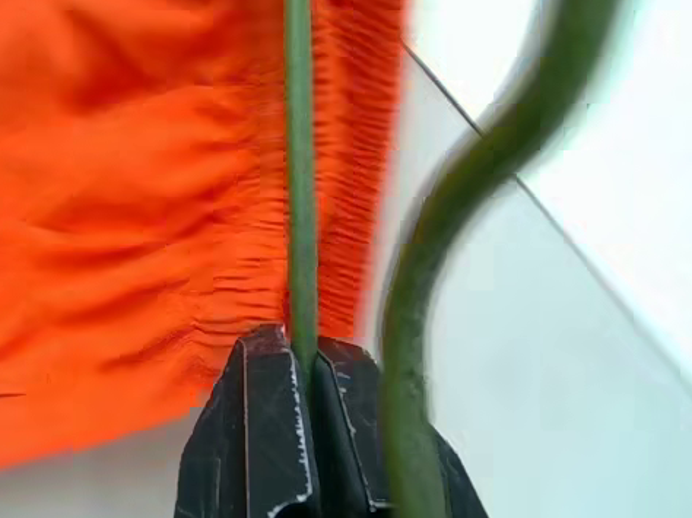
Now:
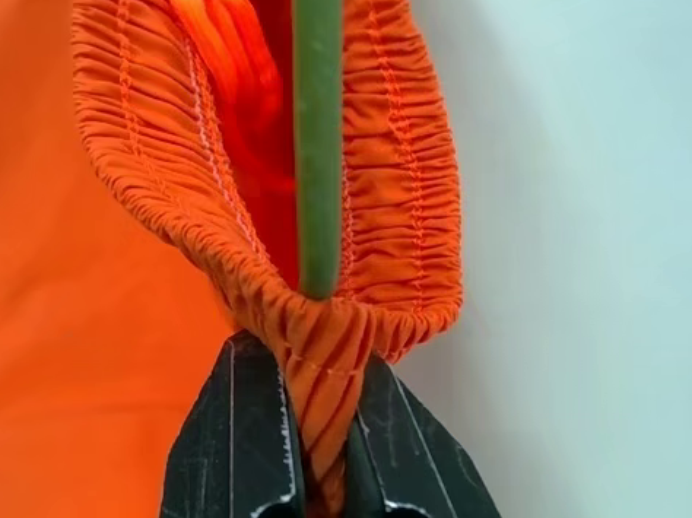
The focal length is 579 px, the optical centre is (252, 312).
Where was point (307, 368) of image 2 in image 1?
moved
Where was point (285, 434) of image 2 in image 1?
on the gripper
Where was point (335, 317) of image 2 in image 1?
moved
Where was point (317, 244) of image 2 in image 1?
moved
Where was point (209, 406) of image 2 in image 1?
on the gripper
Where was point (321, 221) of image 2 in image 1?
moved
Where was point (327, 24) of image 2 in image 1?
moved
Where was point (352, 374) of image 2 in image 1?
moved
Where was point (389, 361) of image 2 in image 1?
on the gripper
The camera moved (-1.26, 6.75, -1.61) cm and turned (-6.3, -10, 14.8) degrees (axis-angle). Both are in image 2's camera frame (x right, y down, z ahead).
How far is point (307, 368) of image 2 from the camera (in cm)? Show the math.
Match in image 1: it moved, so can't triangulate
Estimated depth ≈ 6.9 cm
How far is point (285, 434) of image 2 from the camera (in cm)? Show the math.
Match in image 1: it moves with the camera, so can't triangulate
Estimated depth ≈ 6.4 cm
